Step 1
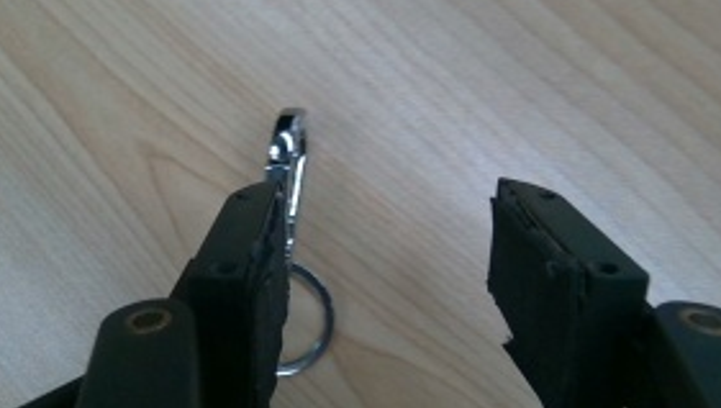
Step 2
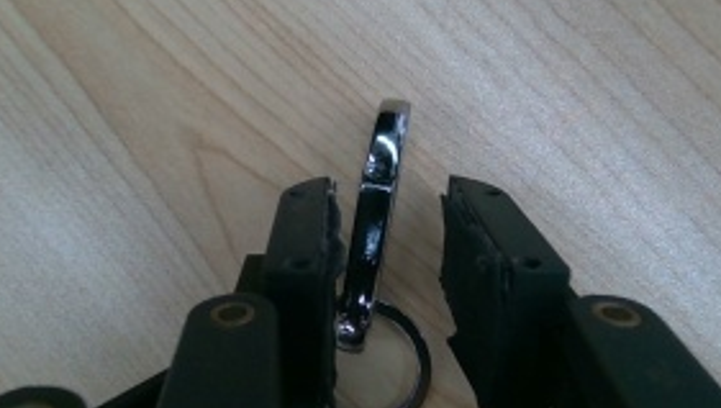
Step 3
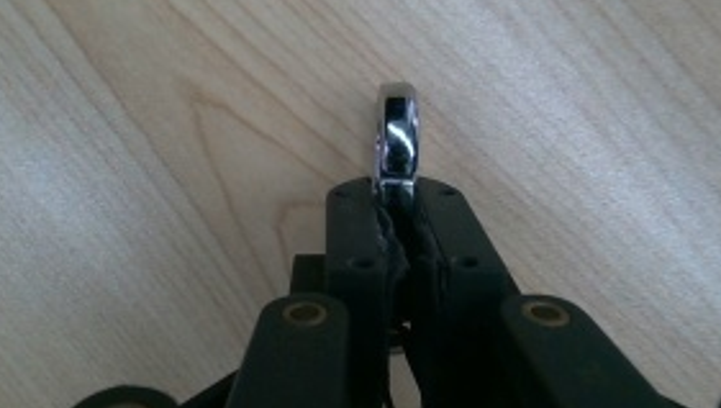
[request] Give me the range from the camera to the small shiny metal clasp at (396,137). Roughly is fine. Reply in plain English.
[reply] 83 mm, roughly.
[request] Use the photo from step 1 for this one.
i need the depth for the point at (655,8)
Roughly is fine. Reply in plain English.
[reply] I'd say 162 mm.
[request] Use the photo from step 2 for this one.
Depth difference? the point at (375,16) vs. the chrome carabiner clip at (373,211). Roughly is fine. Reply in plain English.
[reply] Roughly 34 mm.
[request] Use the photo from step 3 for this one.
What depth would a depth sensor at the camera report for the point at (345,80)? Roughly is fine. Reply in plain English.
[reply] Roughly 111 mm from the viewpoint.
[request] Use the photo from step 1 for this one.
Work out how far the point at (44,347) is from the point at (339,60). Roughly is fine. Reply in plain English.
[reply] ~113 mm
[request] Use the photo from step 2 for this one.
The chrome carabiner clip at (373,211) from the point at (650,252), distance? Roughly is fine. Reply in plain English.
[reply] That's roughly 66 mm.
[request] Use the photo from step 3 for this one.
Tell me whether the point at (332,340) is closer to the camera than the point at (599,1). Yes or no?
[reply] Yes.
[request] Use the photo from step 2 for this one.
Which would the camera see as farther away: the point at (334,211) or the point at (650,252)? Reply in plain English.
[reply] The point at (650,252) is the farther one.
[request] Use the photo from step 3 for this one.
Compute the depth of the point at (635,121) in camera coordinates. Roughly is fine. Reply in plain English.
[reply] It's roughly 111 mm from the lens.
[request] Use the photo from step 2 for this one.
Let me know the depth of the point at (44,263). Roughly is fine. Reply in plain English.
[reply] It's roughly 121 mm from the lens.
